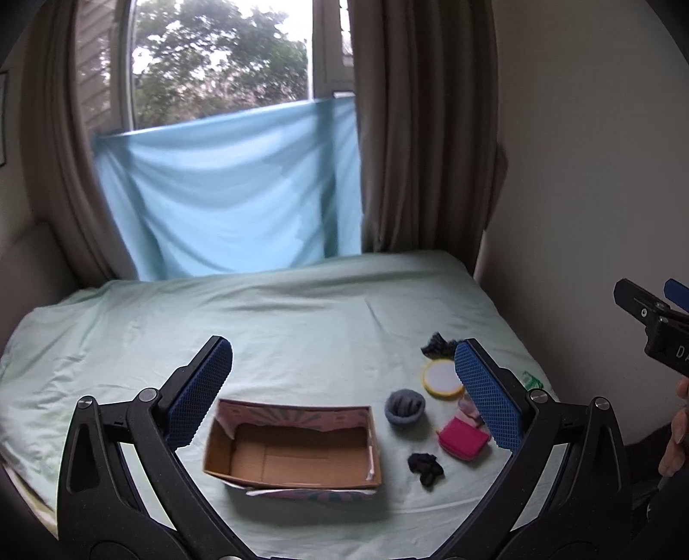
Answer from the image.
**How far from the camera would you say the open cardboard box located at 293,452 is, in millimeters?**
roughly 455 mm

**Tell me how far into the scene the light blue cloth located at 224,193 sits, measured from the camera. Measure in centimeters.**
roughly 94.9 cm

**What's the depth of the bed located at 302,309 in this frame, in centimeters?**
roughly 86.6 cm

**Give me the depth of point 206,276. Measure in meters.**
roughly 1.041 m

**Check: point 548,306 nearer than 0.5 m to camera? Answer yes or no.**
no

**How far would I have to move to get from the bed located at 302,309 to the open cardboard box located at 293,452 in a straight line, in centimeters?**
roughly 48.4 cm

